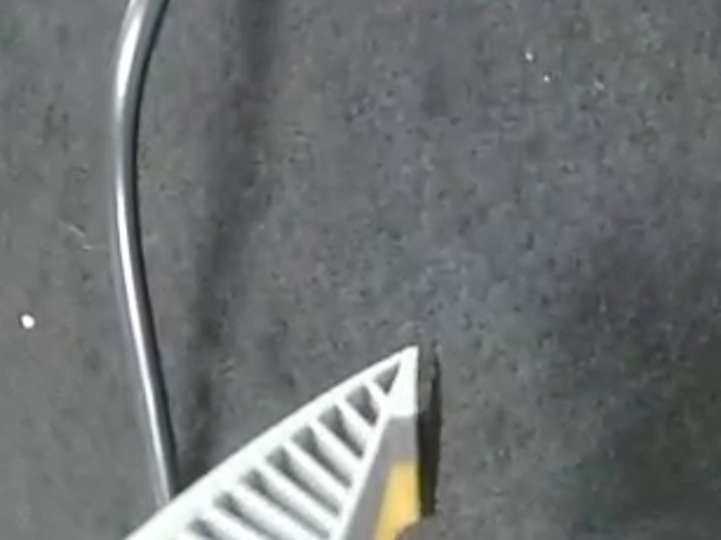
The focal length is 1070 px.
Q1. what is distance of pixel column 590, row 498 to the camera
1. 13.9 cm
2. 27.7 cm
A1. 1

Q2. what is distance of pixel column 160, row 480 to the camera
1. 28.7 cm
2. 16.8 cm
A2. 2

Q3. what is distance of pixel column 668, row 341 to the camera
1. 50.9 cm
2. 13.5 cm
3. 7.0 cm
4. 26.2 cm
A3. 2

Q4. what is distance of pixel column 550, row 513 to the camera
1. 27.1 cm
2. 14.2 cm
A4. 2

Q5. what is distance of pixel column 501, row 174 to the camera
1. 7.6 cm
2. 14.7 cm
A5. 2

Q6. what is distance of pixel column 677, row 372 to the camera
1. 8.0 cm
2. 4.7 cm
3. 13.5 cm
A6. 3

